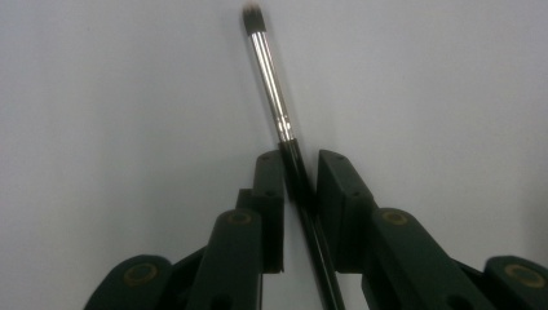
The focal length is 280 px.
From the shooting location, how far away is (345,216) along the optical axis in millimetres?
69

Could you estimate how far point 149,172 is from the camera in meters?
0.109

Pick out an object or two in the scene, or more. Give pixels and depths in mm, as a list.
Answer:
- thin black brush (278, 105): 106 mm

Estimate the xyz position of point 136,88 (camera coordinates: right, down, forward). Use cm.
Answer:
(-5.2, -2.6, 10.7)

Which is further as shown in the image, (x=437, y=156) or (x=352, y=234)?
(x=437, y=156)

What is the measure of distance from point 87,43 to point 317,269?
0.396 feet

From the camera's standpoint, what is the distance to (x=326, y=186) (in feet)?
0.273

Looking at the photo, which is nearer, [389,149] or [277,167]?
[277,167]

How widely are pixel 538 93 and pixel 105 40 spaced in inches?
6.50

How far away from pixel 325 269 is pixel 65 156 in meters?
0.108

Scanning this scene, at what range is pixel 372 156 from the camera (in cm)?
10.7

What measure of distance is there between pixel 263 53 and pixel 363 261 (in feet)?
0.256

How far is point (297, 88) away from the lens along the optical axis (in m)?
0.106

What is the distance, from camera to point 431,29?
0.104 metres

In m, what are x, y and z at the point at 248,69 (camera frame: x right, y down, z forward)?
(-0.009, -0.033, 0.106)

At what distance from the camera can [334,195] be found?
0.075 meters

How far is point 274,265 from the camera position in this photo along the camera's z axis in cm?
6.9
